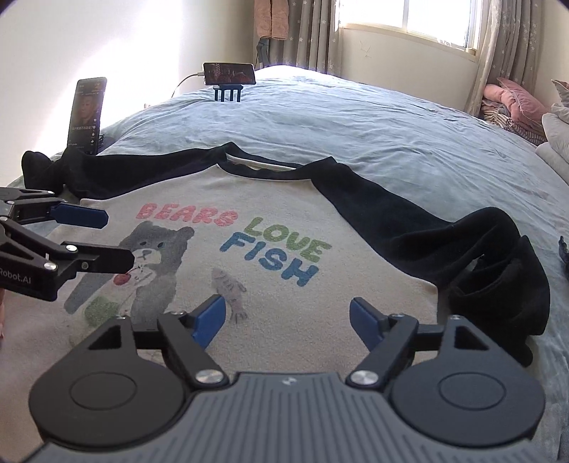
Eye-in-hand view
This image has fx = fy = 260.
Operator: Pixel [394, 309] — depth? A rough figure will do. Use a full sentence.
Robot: The depth of pixel [394, 309] is 18 cm.
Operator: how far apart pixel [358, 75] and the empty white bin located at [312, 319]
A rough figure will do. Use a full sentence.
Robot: No empty white bin in view, so I can't say.
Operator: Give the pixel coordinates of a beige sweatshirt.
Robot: [285, 199]
